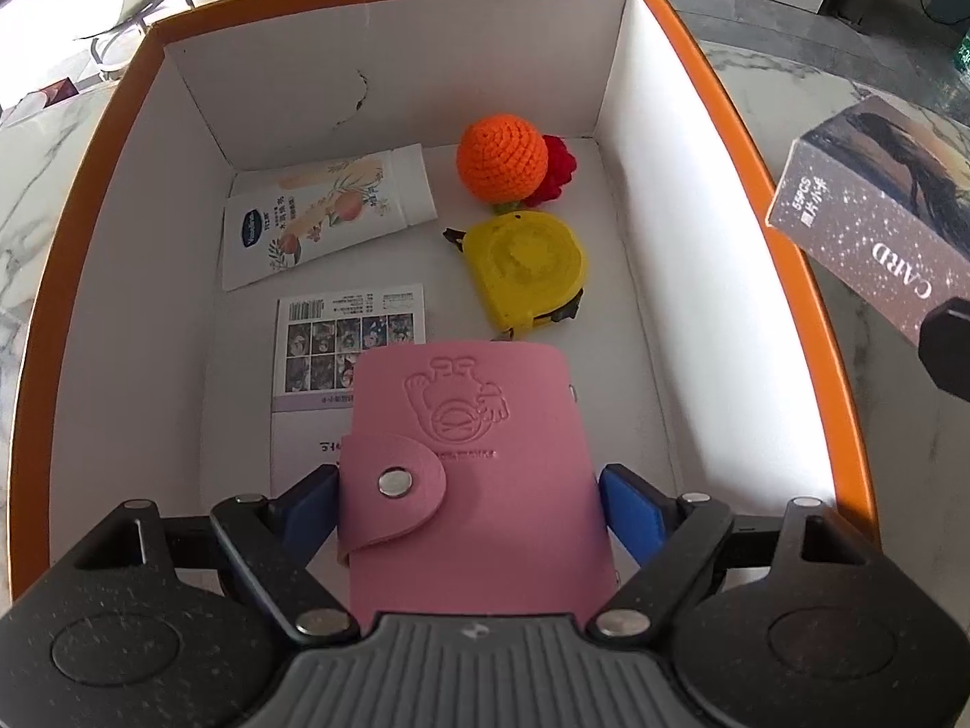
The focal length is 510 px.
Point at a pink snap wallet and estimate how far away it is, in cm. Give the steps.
Position in the image: (470, 508)
Edge pixels: (339, 487), (595, 482)
Span in pixels = sqrt((595 - 339)**2 + (487 - 482)**2) = 256 px
Actual span ~ 7.2 cm
Depth = focal length * actual span / span in pixels = 510 * 7.2 / 256 = 14.3 cm
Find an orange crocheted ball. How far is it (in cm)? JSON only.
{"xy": [504, 151], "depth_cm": 21.2}
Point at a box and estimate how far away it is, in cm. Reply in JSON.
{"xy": [698, 347], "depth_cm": 17.6}
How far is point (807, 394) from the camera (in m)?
0.11
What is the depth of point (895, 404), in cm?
21.6
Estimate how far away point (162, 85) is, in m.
0.17
